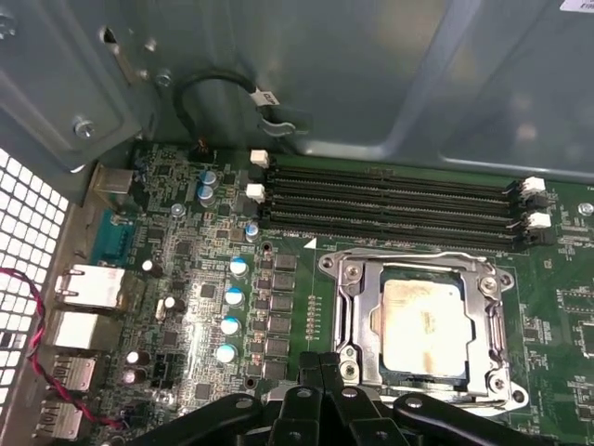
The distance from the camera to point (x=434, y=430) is 10 centimeters.
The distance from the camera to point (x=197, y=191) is 20 centimeters.
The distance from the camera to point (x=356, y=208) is 20 centimeters.
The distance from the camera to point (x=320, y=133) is 20 centimeters.
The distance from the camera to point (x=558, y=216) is 21 centimeters.
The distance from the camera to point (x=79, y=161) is 15 centimeters.
